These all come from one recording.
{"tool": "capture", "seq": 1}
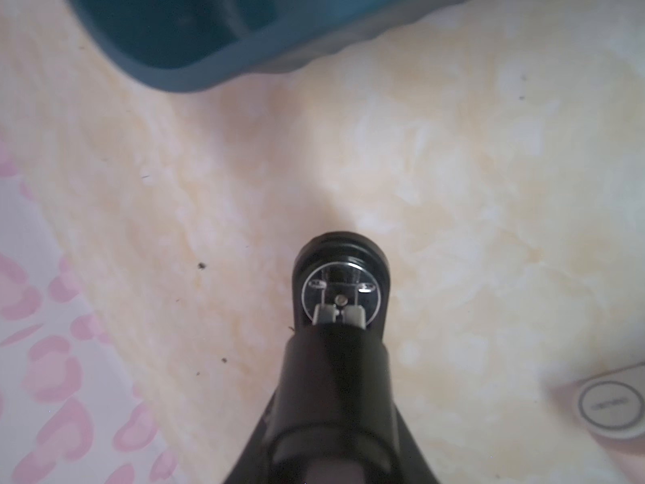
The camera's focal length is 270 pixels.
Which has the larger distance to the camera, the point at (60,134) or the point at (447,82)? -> point at (60,134)
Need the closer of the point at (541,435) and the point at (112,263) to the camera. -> point at (541,435)
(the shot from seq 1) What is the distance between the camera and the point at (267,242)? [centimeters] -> 17.6
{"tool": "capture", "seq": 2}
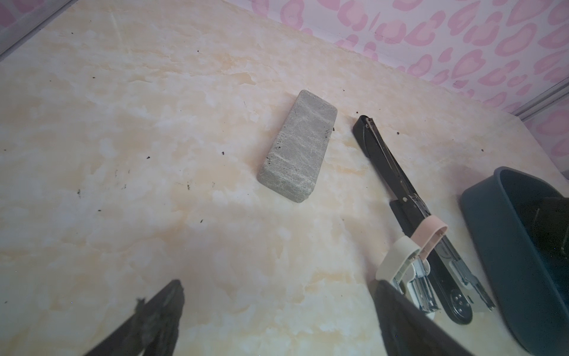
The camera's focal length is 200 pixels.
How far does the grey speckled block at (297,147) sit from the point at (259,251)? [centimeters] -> 12.1
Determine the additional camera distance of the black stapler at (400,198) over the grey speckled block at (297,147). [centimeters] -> 3.9
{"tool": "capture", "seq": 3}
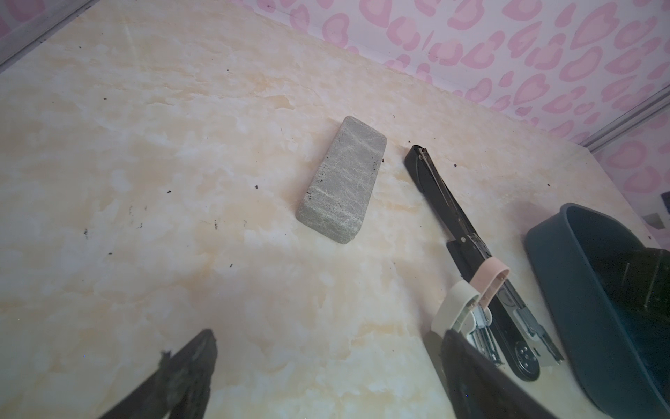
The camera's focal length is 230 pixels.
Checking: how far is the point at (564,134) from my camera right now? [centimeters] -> 67.2
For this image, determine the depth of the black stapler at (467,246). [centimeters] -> 28.9
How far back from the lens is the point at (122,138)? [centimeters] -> 23.7
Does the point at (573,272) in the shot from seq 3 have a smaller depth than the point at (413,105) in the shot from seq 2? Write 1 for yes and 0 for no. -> 1
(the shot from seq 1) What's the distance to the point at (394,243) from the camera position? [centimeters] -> 13.7
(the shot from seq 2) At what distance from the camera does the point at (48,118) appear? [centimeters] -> 21.1
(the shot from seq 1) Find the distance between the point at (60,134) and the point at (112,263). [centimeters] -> 11.6
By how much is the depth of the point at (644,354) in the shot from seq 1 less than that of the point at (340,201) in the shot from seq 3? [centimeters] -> 13.5
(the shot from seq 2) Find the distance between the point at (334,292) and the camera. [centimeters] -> 21.4
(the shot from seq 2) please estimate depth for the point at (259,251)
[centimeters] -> 21.1
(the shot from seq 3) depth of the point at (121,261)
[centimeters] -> 18.6
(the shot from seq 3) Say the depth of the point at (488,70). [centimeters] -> 54.5
